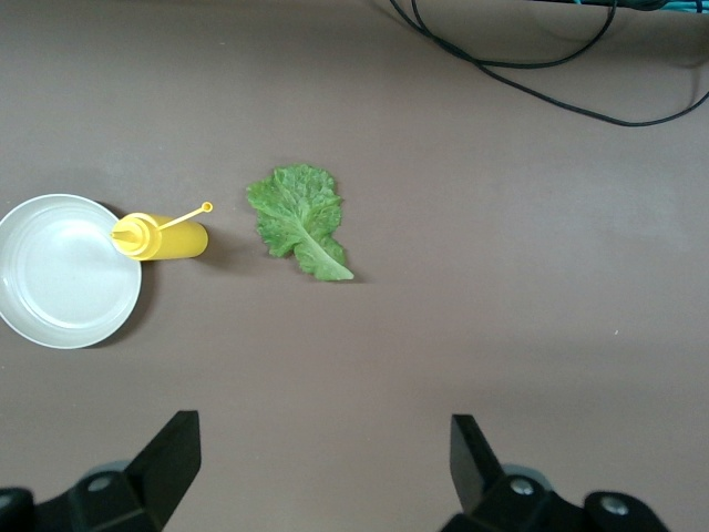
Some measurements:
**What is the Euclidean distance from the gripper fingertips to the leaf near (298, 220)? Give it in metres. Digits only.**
0.401

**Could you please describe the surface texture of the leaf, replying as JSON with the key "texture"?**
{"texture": "crinkled and veined"}

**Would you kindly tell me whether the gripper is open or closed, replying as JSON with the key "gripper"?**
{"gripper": "open"}

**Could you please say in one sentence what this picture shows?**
A white plate, a yellow squeeze bottle and a green lettuce leaf lie on a greyish-beige surface, with black gripper fingers at the bottom and dark cables at the top right.

